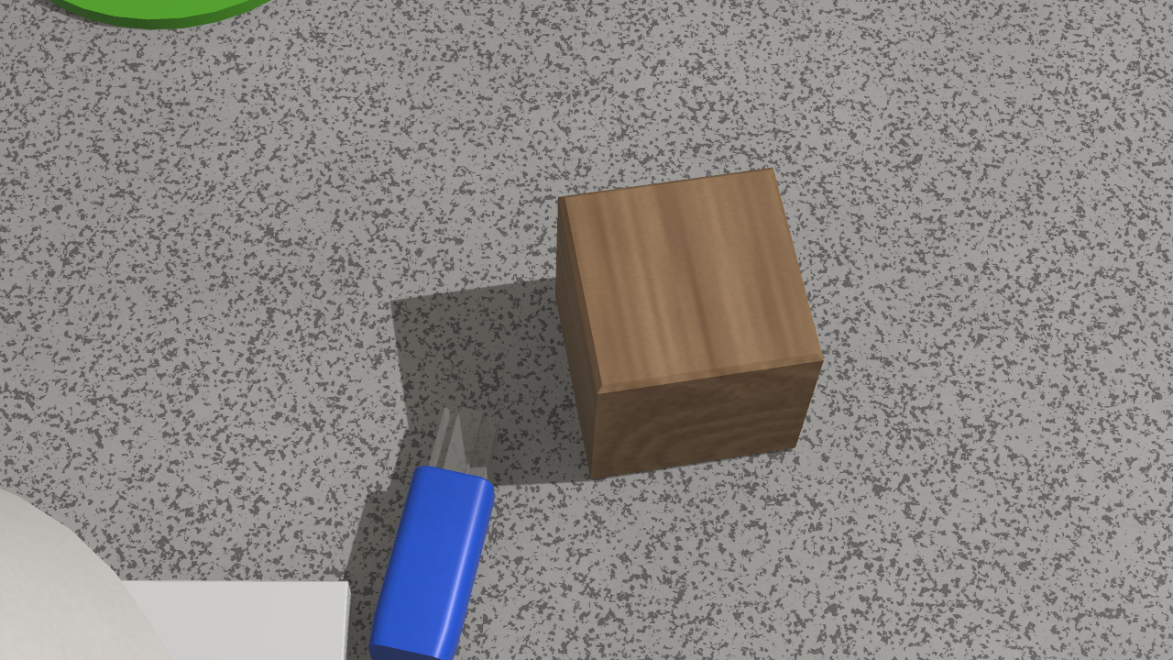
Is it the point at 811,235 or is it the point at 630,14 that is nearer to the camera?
the point at 811,235

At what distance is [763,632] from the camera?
37.3 centimetres

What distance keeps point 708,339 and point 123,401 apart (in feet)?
0.42

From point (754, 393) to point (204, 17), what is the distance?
0.552 feet

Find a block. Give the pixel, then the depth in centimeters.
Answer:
[684,322], 35.5 centimeters

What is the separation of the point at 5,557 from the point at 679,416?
21.4 cm

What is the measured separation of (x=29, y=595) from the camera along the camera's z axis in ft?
0.53

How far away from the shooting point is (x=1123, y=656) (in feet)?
1.22

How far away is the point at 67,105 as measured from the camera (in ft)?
1.40

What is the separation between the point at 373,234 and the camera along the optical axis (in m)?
0.41

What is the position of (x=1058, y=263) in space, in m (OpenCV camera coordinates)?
(0.107, -0.015, 0.415)

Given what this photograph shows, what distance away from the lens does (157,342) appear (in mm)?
399

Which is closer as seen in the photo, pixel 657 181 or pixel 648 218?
pixel 648 218

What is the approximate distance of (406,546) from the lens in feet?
1.20

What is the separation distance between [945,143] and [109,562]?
21.0 cm

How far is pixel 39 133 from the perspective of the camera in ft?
1.39

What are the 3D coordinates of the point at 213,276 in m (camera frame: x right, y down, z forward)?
(-0.083, -0.012, 0.407)

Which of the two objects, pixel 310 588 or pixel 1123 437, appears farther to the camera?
pixel 1123 437
